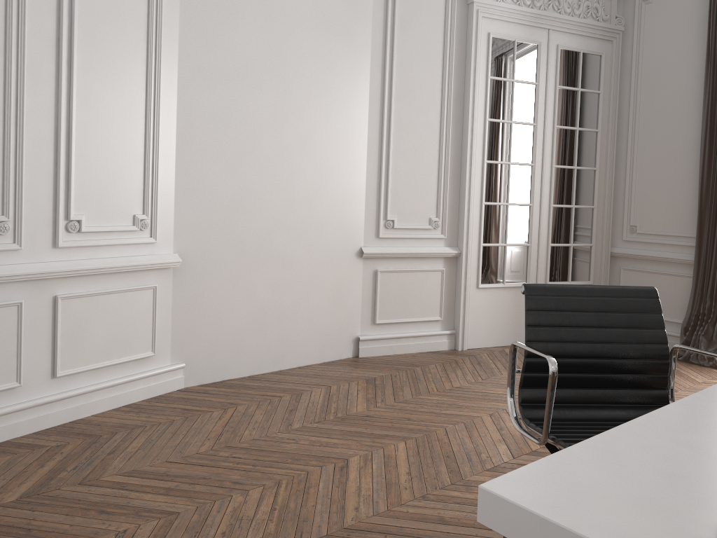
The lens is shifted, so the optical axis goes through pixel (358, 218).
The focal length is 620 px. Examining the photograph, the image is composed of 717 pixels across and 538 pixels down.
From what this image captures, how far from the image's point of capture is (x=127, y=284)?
11.1 feet

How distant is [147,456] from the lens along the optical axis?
2.76 metres

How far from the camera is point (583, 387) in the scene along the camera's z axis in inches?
80.9

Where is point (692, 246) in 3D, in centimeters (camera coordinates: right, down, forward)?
(274, 23, 507)

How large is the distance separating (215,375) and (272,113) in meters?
1.70

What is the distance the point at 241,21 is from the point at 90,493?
2726 millimetres

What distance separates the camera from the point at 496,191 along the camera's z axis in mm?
5001

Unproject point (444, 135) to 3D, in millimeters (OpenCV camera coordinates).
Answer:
(669, -649, 4829)

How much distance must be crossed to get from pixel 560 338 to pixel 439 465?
3.53ft

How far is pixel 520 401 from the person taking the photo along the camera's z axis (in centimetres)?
203

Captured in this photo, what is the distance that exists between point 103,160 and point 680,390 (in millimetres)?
3813

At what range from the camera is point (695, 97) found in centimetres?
506

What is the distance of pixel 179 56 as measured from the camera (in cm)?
360

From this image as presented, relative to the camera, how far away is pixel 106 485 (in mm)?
2478

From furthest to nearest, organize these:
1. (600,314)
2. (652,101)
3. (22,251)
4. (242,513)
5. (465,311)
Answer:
(652,101) > (465,311) > (22,251) > (242,513) > (600,314)

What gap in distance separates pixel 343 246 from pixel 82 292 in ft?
6.05

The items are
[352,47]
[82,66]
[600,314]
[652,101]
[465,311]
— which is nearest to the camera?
[600,314]

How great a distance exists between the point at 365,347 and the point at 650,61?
136 inches

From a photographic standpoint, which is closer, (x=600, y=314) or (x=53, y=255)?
(x=600, y=314)

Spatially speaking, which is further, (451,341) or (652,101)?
(652,101)

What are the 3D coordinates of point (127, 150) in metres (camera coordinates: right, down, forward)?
(-1.25, -0.37, 3.35)

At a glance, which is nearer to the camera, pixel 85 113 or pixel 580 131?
pixel 85 113

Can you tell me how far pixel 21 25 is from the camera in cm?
285
